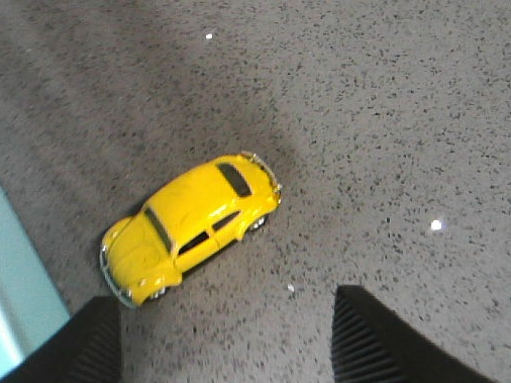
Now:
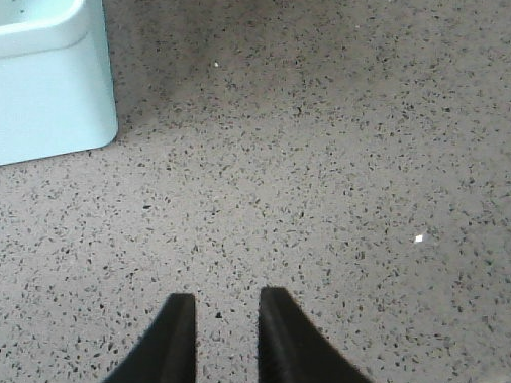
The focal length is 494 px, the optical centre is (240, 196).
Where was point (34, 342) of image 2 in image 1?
out of view
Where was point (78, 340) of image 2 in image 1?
out of view
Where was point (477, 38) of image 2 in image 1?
[426, 122]
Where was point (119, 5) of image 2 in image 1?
[49, 235]
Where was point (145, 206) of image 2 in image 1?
out of view
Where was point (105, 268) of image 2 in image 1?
out of view
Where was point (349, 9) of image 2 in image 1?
[287, 139]
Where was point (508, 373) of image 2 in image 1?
out of view
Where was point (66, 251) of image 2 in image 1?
out of view
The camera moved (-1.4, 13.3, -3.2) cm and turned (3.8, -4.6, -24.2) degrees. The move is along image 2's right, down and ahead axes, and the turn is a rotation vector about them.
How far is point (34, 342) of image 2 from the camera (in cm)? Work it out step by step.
Same point in image 1: out of view, so can't triangulate
Estimated depth: about 24.2 cm
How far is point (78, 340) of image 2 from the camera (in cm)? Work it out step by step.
Same point in image 1: out of view, so can't triangulate
Estimated depth: about 24.2 cm
